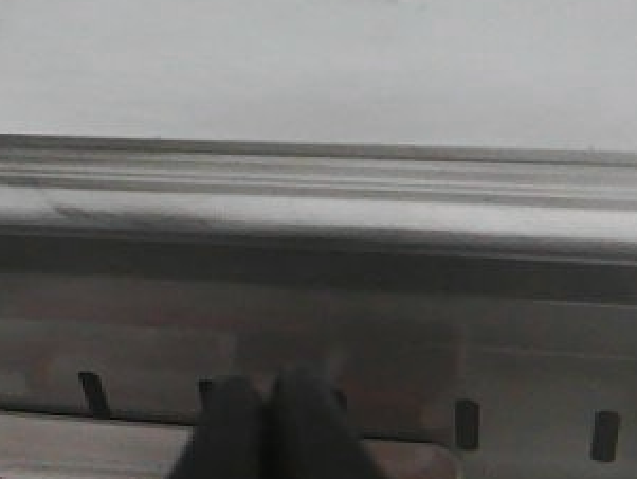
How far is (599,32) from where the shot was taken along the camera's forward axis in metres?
0.206

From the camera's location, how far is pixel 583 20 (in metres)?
0.206

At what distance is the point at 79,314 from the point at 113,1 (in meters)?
0.123

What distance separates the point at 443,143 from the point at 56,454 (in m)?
0.204

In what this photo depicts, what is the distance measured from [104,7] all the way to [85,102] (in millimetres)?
21

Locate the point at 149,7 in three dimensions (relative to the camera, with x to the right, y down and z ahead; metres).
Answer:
(-0.036, -0.049, 0.217)

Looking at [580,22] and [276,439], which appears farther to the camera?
[580,22]

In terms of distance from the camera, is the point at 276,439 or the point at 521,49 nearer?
the point at 276,439

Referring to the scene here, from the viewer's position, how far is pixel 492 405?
0.316 m

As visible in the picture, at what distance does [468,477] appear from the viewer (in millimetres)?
346

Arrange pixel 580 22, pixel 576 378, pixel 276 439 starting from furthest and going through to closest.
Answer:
pixel 576 378
pixel 580 22
pixel 276 439

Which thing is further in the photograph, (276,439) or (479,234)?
(479,234)

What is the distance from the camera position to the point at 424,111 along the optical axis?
0.697 ft

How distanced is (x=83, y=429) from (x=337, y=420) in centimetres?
27.3

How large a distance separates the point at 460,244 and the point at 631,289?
3.8cm

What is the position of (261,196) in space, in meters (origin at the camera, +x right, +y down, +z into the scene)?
(-0.012, -0.009, 0.222)

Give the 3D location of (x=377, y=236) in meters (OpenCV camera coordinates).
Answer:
(0.013, -0.001, 0.224)

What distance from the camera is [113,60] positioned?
21.9 cm

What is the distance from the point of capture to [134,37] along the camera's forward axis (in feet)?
0.715

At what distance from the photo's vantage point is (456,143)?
211 millimetres

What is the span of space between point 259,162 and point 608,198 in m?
0.071

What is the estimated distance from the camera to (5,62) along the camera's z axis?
22.3 centimetres

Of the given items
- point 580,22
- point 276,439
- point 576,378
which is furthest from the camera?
point 576,378
